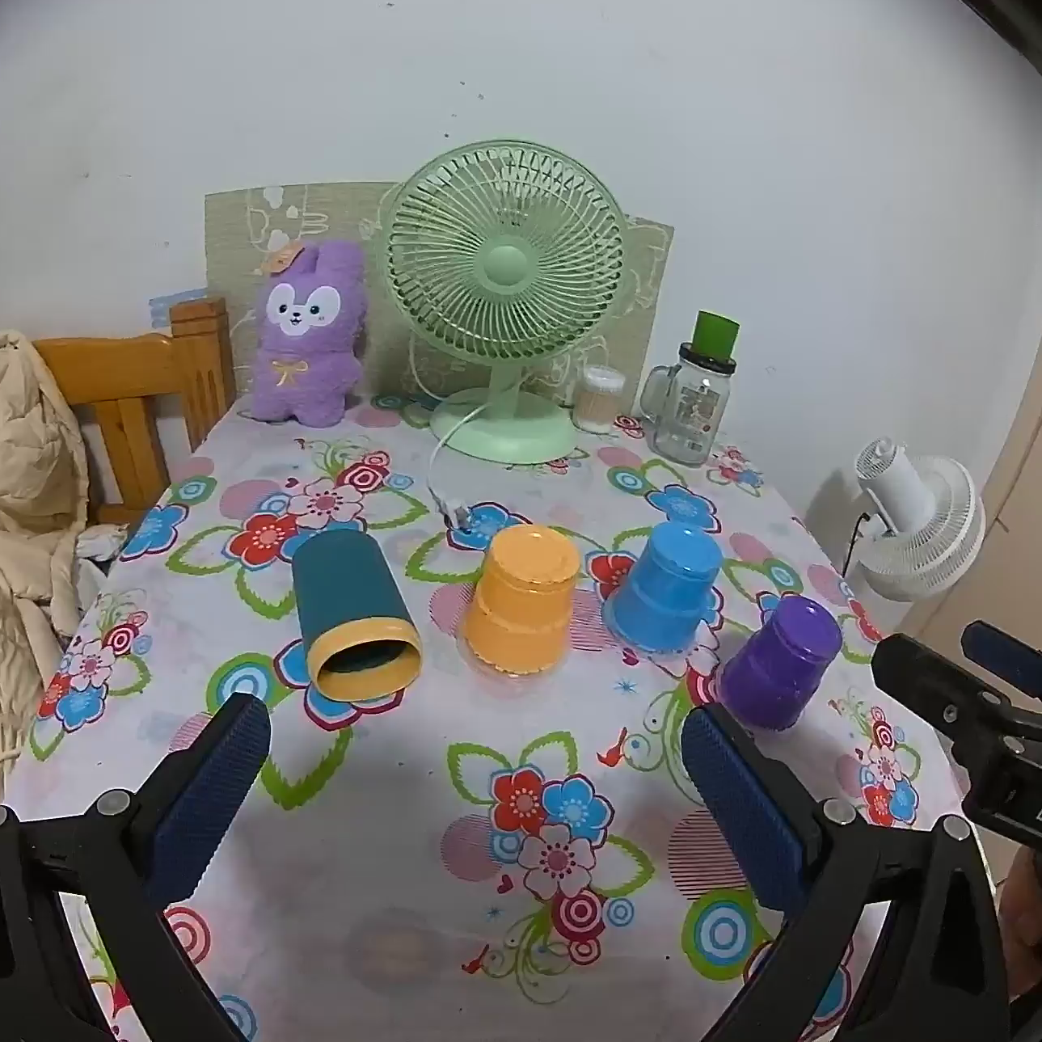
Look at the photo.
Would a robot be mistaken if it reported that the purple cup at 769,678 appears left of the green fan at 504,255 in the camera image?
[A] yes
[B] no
[A]
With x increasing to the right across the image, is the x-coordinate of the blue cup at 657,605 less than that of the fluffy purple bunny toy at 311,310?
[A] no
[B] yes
[A]
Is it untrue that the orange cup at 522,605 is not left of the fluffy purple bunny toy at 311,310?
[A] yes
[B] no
[B]
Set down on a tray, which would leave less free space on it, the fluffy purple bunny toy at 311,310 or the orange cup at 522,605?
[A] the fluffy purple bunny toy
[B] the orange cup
[A]
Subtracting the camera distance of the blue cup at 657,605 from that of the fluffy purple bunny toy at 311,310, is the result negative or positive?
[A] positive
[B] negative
[A]
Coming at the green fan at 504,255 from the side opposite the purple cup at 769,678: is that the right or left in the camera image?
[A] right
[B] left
[B]
